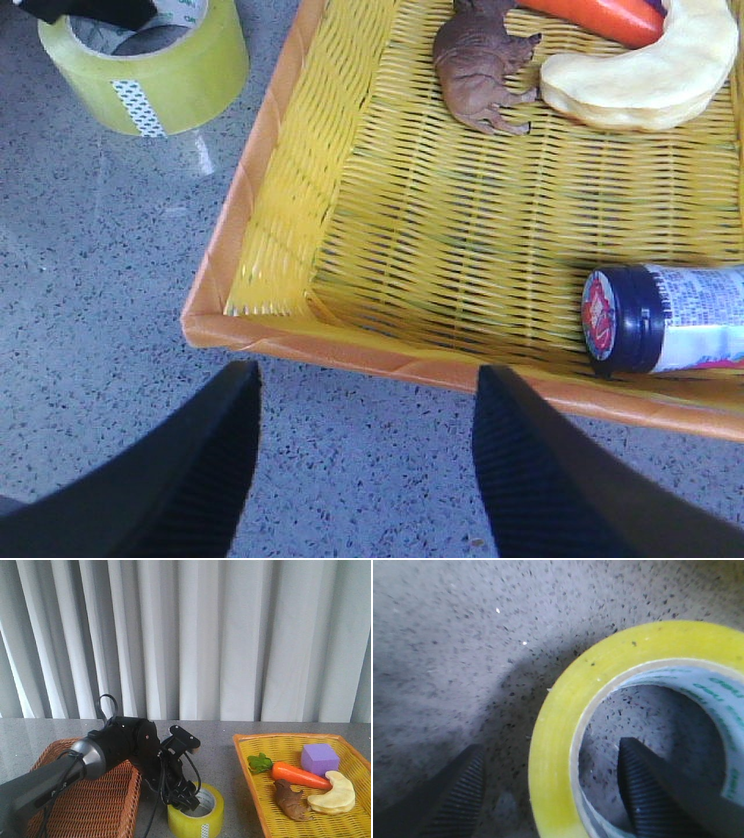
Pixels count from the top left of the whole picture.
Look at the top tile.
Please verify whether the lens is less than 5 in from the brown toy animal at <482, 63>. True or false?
false
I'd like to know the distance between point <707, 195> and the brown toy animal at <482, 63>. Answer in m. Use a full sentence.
The vector from point <707, 195> to the brown toy animal at <482, 63> has a length of 0.126 m.
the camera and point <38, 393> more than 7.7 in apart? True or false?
true
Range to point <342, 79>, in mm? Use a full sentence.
The camera sees point <342, 79> at a depth of 280 mm.
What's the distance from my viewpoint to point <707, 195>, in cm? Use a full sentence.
Along the camera's viewing axis, point <707, 195> is 27.5 cm out.
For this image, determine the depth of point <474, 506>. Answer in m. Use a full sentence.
Seen from the camera, point <474, 506> lies at a depth of 0.224 m.
